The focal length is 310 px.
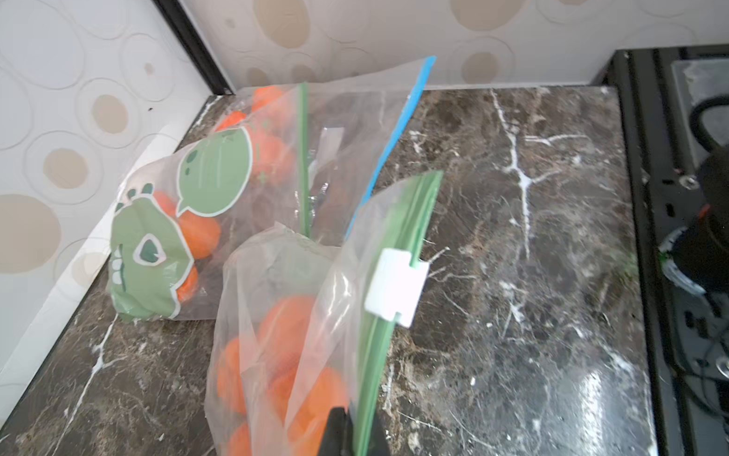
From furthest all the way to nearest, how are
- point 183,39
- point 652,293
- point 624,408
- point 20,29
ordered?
point 183,39
point 20,29
point 652,293
point 624,408

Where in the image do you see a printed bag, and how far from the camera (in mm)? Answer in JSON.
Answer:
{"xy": [151, 255], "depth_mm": 372}

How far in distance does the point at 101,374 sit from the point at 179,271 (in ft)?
0.585

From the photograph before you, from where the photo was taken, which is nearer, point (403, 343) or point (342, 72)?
point (403, 343)

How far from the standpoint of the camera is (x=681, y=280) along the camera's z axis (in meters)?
0.296

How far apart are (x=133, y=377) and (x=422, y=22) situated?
0.628 metres

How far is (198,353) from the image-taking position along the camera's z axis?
377 millimetres

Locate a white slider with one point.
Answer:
[395, 286]

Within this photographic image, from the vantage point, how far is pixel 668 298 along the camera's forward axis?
301mm

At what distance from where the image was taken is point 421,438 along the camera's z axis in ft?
0.948

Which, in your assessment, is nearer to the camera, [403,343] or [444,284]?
[403,343]

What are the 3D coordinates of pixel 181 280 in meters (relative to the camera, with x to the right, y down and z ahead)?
(-0.223, 0.060, 0.370)

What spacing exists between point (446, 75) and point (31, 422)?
77.3 centimetres

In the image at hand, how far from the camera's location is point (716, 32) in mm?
433

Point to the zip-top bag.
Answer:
(257, 303)

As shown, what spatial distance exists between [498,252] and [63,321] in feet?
2.088

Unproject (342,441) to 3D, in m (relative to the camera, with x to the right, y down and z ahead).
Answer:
(-0.005, 0.049, 0.074)

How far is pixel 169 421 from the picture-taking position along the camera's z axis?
0.342m

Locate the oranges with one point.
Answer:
(291, 322)

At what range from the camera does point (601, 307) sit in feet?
1.036

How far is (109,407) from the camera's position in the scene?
365mm
